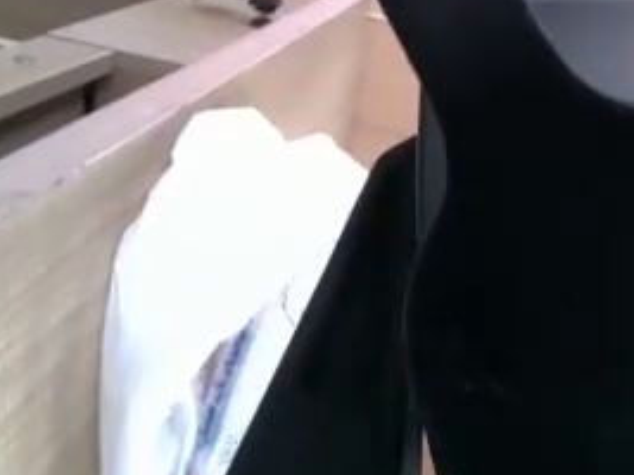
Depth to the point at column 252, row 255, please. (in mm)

Approx. 386 mm

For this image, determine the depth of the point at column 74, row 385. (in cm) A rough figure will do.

Approx. 38 cm

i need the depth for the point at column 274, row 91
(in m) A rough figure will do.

Approx. 0.55 m

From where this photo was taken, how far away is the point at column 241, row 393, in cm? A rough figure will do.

Approx. 54 cm

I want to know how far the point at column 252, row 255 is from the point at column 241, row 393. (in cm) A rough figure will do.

Approx. 18 cm

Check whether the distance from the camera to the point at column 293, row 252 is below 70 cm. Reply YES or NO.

YES

